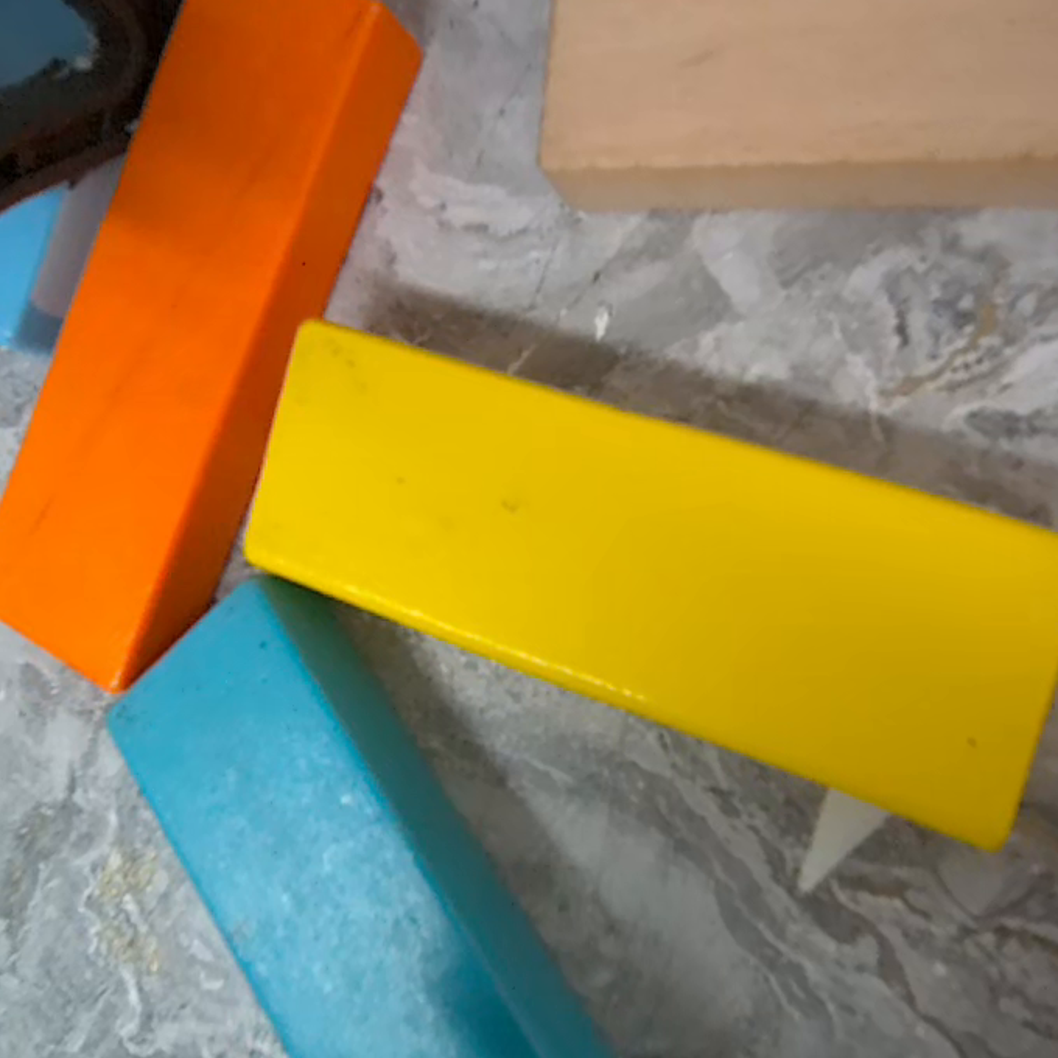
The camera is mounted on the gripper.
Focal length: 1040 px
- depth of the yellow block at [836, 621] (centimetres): 11
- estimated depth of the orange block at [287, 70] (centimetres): 13
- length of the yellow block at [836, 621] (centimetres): 9
